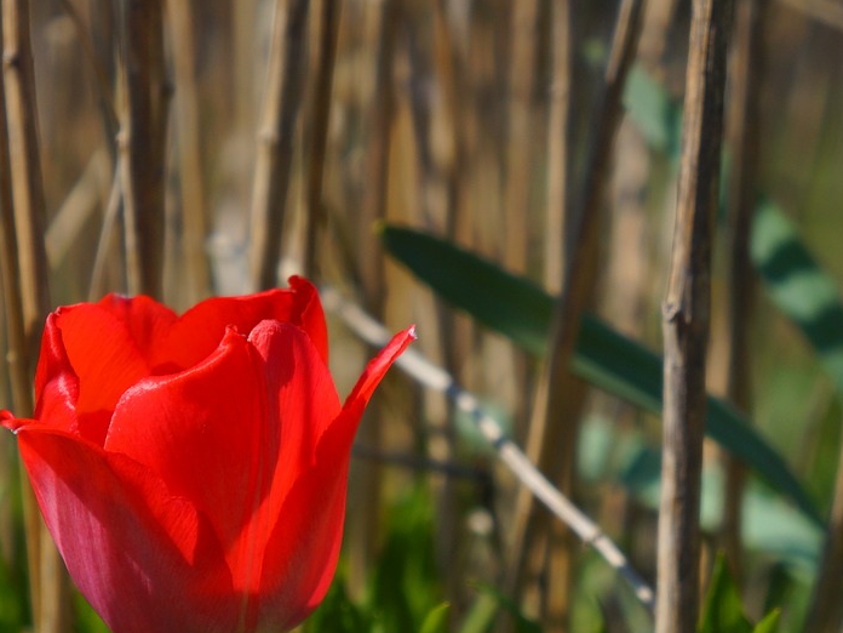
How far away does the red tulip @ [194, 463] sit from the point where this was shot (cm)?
26 cm

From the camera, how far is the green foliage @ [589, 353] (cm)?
38 cm

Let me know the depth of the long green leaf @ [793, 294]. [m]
0.42 m

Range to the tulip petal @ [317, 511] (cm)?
27 cm

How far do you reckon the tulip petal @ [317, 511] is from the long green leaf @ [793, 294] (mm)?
201 mm

